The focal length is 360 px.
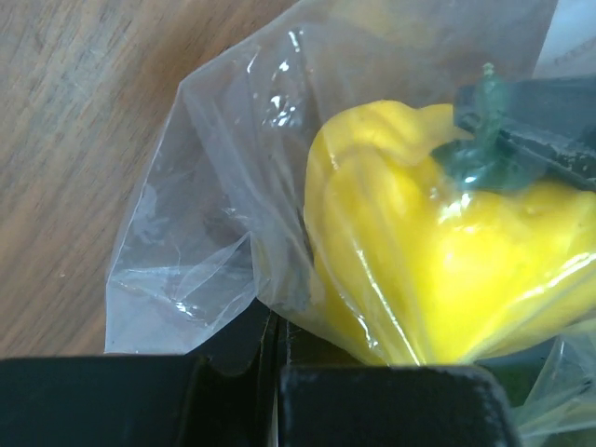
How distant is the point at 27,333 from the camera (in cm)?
14.2

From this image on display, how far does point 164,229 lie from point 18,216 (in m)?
0.046

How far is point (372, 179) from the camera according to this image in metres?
0.080

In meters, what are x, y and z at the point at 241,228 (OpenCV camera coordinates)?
(-0.023, 0.001, 0.136)

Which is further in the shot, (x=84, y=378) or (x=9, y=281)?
(x=9, y=281)

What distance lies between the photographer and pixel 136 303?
0.145 metres

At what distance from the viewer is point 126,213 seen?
0.408ft

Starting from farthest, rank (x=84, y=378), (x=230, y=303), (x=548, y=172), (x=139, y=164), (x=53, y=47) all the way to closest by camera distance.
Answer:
(x=230, y=303) > (x=139, y=164) > (x=53, y=47) > (x=548, y=172) > (x=84, y=378)

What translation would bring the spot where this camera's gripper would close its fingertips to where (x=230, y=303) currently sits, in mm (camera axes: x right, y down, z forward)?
(-22, 7, -1)

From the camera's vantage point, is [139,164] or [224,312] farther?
[224,312]

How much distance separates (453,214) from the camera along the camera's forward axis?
7.5cm

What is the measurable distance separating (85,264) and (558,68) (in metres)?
0.181

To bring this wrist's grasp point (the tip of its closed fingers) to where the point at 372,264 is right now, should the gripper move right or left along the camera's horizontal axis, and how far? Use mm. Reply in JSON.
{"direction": "right", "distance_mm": 23}

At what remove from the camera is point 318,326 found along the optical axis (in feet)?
0.306

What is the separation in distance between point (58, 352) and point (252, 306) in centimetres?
10.1

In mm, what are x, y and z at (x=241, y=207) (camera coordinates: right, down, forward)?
(-23, -7, 132)

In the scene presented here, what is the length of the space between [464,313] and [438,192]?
2.6 centimetres

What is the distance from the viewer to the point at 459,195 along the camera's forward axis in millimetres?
75

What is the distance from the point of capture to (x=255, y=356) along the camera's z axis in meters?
0.074

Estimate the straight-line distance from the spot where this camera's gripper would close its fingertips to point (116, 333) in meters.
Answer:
0.072

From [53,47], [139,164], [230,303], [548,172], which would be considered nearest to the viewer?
[548,172]

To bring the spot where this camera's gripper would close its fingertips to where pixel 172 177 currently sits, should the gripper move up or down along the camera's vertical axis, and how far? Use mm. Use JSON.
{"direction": "up", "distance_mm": 41}

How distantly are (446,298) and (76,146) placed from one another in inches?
4.43

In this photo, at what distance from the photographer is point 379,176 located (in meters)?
0.079

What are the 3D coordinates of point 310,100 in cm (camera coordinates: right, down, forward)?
(0.2, -4.1, 11.8)

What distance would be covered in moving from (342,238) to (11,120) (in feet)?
0.332
